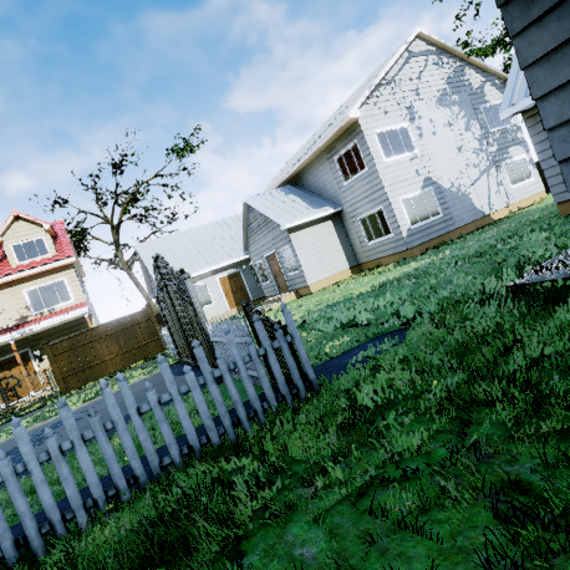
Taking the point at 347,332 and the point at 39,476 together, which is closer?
the point at 39,476

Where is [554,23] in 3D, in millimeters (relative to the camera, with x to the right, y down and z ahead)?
(1863, -1809, 2590)

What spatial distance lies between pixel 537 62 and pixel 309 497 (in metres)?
3.40

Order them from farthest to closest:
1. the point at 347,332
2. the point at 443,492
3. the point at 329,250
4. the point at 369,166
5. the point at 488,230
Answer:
the point at 329,250, the point at 369,166, the point at 488,230, the point at 347,332, the point at 443,492

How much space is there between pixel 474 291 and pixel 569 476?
4.02 m

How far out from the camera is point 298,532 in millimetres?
2416

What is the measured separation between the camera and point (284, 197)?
2069cm

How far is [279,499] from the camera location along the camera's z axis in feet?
8.56

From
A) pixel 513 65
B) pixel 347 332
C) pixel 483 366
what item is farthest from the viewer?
pixel 513 65

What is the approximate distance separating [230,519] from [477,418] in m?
1.84

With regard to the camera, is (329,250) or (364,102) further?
(329,250)

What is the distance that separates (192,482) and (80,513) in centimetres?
117

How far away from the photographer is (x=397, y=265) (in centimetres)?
1567

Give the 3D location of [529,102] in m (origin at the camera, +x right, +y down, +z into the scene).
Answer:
(6.39, -4.76, 9.90)

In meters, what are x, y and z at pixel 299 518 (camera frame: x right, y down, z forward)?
(0.10, 1.45, 2.54)

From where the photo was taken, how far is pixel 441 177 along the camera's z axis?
1735 cm

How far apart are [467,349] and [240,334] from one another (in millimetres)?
3423

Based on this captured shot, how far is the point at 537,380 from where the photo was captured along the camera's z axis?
2859mm

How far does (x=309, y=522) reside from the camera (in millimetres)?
2462

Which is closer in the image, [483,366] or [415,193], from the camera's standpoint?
[483,366]

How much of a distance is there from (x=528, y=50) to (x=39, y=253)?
78.2 feet

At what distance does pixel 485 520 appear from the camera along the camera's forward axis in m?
1.89

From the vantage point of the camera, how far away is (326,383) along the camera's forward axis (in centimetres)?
483
